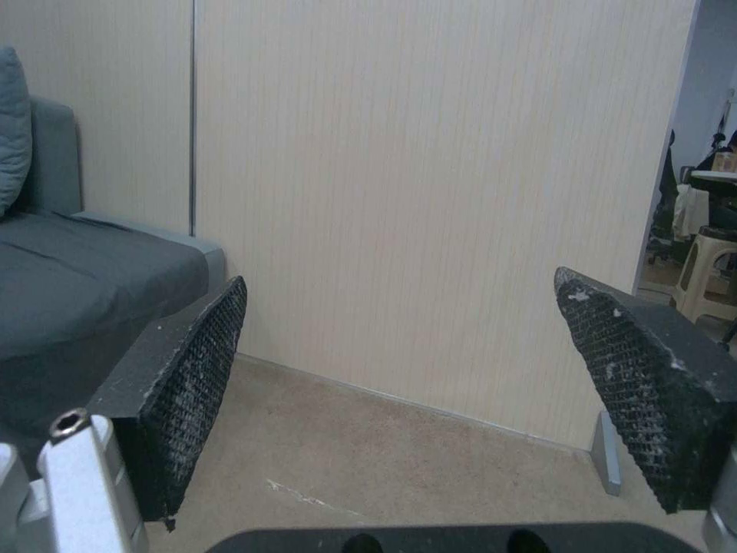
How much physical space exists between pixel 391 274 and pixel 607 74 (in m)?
0.63

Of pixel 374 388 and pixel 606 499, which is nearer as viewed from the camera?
pixel 606 499

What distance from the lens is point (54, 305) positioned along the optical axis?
68.3cm

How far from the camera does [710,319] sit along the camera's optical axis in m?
2.29

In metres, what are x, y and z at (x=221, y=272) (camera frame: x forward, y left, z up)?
(1.153, 0.457, 0.013)

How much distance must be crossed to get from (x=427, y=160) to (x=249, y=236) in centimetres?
55.6

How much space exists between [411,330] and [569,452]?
1.666 feet

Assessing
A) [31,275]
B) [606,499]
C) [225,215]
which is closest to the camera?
[31,275]

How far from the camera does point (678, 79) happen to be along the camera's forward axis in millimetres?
841

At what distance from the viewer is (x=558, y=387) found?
1.03 meters

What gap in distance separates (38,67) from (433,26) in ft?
4.05

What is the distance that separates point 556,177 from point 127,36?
4.072 ft

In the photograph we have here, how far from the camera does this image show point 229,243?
116.1cm

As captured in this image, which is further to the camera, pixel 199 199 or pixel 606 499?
pixel 199 199

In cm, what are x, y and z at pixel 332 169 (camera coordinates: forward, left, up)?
(105.0, 10.6, 22.7)

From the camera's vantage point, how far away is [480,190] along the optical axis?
976 mm

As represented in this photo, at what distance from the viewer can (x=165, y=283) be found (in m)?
0.91

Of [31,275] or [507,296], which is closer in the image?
[31,275]

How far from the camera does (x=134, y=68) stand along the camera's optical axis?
1.11 m

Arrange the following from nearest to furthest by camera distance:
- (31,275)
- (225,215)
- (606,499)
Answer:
1. (31,275)
2. (606,499)
3. (225,215)

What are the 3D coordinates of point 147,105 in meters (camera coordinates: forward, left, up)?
(1.130, 0.676, 0.392)

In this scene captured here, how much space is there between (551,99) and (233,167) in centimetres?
87.0

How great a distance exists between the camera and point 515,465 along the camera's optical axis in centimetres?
96.8
